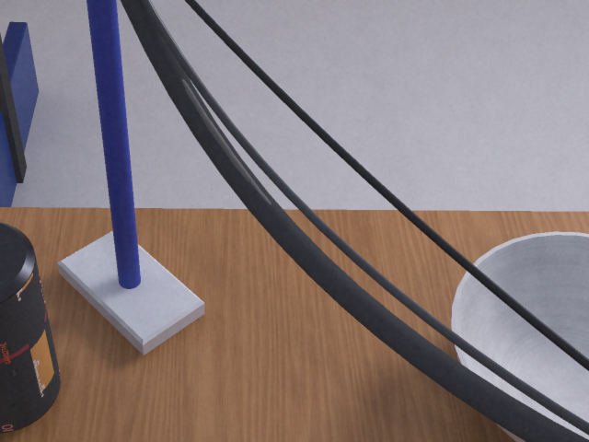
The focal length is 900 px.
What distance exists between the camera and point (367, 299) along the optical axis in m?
0.411

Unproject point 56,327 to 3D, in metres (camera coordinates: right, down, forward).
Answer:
(-0.158, 0.071, 0.597)

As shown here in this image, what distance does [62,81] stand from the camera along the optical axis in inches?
90.40

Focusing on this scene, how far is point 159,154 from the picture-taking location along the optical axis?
2123 mm

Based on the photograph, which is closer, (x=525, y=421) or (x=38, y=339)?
(x=525, y=421)

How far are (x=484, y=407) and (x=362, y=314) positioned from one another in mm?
69

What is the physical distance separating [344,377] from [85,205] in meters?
1.494

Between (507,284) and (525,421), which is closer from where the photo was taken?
(525,421)

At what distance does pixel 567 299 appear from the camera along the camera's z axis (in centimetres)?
61.8

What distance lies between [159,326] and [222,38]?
24.9cm

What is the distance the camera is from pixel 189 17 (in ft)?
8.332

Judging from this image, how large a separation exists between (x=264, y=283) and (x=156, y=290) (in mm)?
78

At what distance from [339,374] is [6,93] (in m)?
1.467

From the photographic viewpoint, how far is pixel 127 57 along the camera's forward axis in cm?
238.7

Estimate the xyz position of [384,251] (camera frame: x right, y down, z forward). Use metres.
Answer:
(0.067, 0.023, 0.664)

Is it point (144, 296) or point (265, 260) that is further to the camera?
point (265, 260)

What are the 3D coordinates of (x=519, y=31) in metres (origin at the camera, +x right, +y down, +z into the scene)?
(0.652, -0.548, 2.599)

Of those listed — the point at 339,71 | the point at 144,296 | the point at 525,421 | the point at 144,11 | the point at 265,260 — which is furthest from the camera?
the point at 339,71

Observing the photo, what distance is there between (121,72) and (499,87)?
80.30 inches

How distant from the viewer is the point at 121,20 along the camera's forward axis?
2508 mm

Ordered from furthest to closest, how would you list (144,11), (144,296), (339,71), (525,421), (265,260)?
(339,71), (265,260), (144,296), (144,11), (525,421)

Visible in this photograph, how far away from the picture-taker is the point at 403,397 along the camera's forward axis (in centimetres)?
57.5

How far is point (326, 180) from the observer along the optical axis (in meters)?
2.096
